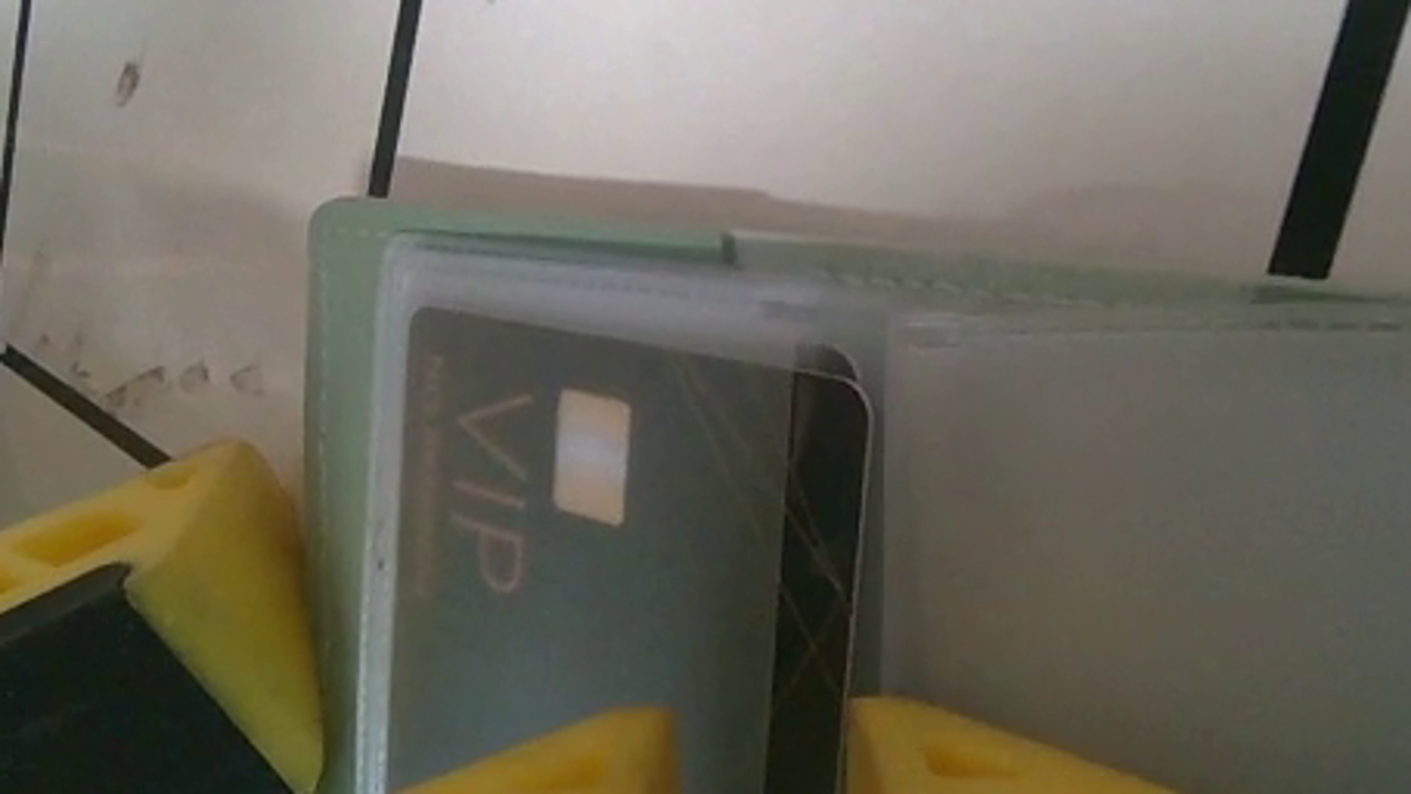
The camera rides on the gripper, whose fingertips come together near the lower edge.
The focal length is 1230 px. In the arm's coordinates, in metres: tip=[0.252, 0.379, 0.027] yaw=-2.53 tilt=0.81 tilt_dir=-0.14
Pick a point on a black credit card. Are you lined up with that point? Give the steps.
Black credit card: at (814, 553)
Spot straight below the gripper: (829, 740)
Gap right in the image ≈ 0.000 m
Gap up in the image ≈ 0.015 m
Image right, in the arm's axes = (cos(yaw), sin(yaw)) = (cos(-2.53), sin(-2.53)) = (-0.819, -0.574)
Image up, in the arm's axes = (-sin(yaw), cos(yaw)) = (0.574, -0.819)
Move = gap right * image right + gap up * image up = 0.000 * (-0.819, -0.574) + 0.015 * (0.574, -0.819) = (0.009, -0.012) m
New position = tip + move = (0.252, 0.379) + (0.009, -0.012) = (0.261, 0.367) m
Distance to move = sqrt(0.009^2 + (-0.012)^2) = 0.015 m
Lined up (within 0.02 m)? 0.015 < 0.02, so yes
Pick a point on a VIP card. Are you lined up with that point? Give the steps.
VIP card: at (556, 553)
Spot straight below the gripper: (829, 740)
Gap right in the image ≈ -0.030 m
Gap up in the image ≈ 0.013 m
Image right, in the arm's axes = (cos(yaw), sin(yaw)) = (cos(-2.53), sin(-2.53)) = (-0.819, -0.574)
Image up, in the arm's axes = (-sin(yaw), cos(yaw)) = (0.574, -0.819)
Move = gap right * image right + gap up * image up = -0.030 * (-0.819, -0.574) + 0.013 * (0.574, -0.819) = (0.032, 0.007) m
New position = tip + move = (0.252, 0.379) + (0.032, 0.007) = (0.284, 0.386) m
Distance to move = sqrt(0.032^2 + 0.007^2) = 0.033 m
Lined up (within 0.02 m)? 0.033 >= 0.02, so no
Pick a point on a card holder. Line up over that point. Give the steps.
Card holder: at (538, 237)
Spot straight below the gripper: (829, 740)
Gap right in the image ≈ -0.030 m
Gap up in the image ≈ 0.044 m
Image right, in the arm's axes = (cos(yaw), sin(yaw)) = (cos(-2.53), sin(-2.53)) = (-0.819, -0.574)
Image up, in the arm's axes = (-sin(yaw), cos(yaw)) = (0.574, -0.819)
Move = gap right * image right + gap up * image up = -0.030 * (-0.819, -0.574) + 0.044 * (0.574, -0.819) = (0.050, -0.019) m
New position = tip + move = (0.252, 0.379) + (0.050, -0.019) = (0.302, 0.360) m
Distance to move = sqrt(0.050^2 + (-0.019)^2) = 0.053 m
Lined up before moving (within 0.02 m)? 0.053 >= 0.02, so no
